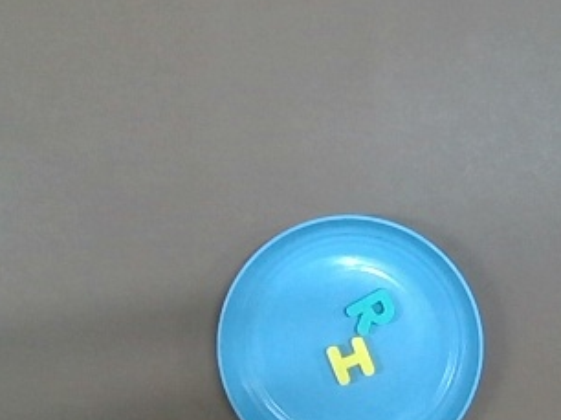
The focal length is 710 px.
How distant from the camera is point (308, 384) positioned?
0.538 meters

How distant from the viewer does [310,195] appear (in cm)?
54.6

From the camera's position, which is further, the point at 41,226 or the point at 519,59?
the point at 41,226

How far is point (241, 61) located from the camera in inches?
21.79

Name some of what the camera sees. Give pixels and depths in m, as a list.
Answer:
- blue plate [292,409]: 0.538 m

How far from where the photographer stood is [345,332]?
535 millimetres

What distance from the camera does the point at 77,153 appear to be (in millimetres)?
571

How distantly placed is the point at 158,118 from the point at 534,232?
0.300m

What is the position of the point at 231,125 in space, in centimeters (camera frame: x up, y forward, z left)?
(6.4, 55.4, 3.6)

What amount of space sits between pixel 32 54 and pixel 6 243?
0.148 m

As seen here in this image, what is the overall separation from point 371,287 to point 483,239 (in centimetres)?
9.3

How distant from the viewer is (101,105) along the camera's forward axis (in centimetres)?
56.8

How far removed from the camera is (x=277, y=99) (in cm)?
55.0

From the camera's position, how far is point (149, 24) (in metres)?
0.563

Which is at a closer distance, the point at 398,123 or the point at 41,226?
the point at 398,123

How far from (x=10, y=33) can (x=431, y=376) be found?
0.417 m

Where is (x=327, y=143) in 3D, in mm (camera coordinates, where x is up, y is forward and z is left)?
(50, 545, -36)
